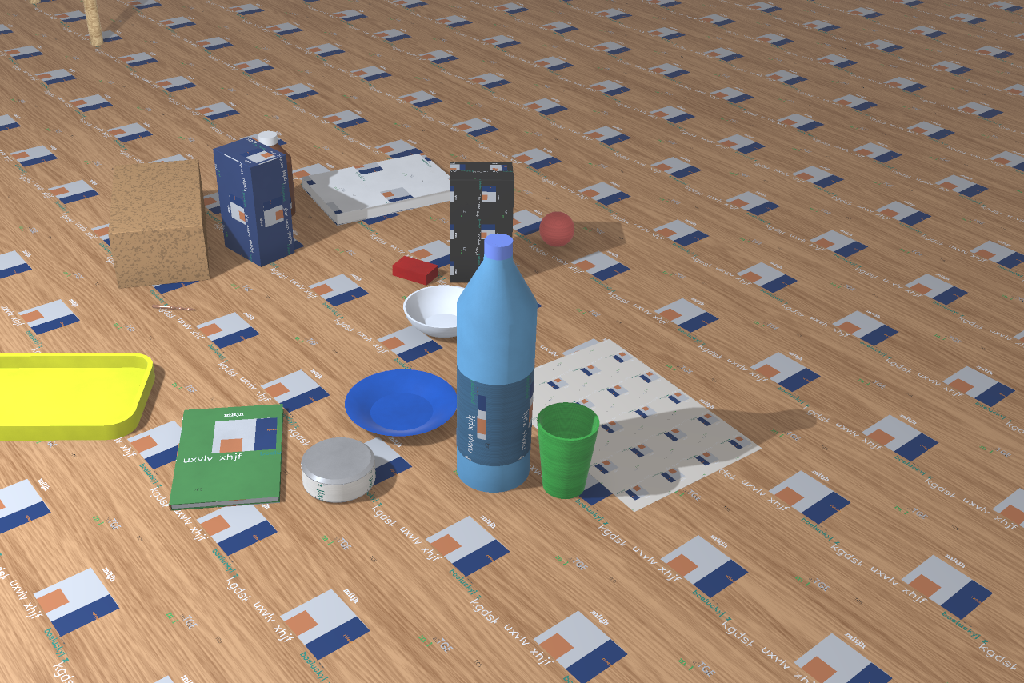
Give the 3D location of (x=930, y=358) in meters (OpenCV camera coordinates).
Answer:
(0.588, 0.024, 1.590)

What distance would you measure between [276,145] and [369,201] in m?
0.177

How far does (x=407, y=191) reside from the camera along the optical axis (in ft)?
6.357

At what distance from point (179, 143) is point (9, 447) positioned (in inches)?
35.76

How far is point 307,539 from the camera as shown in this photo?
1.252 metres

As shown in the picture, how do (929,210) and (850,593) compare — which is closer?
(850,593)

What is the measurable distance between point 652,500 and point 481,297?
32.8 cm

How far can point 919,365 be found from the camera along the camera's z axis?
1.575 m

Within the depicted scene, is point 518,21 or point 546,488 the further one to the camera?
point 518,21

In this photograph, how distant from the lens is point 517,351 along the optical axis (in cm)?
122.4

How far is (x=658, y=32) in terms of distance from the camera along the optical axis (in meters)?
2.756

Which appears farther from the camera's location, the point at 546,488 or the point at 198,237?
the point at 198,237

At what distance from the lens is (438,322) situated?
162.4 centimetres

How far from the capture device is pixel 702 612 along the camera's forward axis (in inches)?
46.40

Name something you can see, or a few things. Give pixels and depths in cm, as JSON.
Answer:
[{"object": "box", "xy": [478, 212], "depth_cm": 166.3}]

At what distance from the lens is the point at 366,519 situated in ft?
4.205

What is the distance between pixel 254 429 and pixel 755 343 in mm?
706

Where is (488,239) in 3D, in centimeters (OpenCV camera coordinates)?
(-2.5, -10.7, 119.2)
